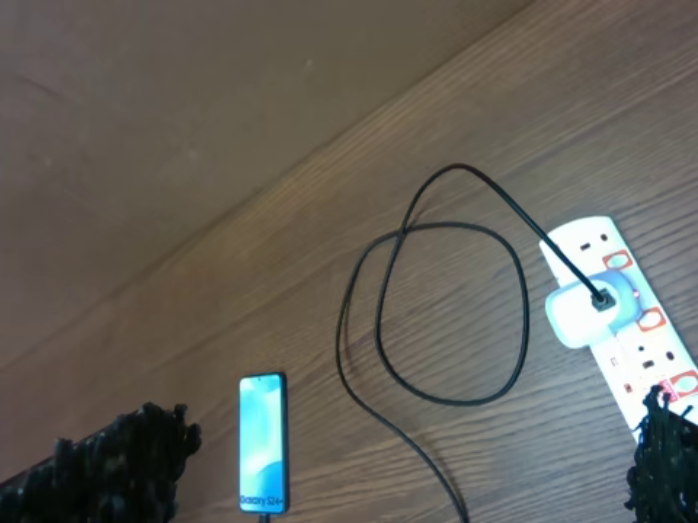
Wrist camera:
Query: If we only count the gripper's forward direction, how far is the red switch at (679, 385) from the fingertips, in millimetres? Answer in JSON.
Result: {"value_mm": 216}
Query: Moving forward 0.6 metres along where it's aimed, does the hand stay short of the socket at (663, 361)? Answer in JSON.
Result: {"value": false}
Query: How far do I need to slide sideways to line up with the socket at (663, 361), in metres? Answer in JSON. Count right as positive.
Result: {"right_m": 0.193}
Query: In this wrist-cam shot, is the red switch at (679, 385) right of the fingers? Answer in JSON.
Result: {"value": true}
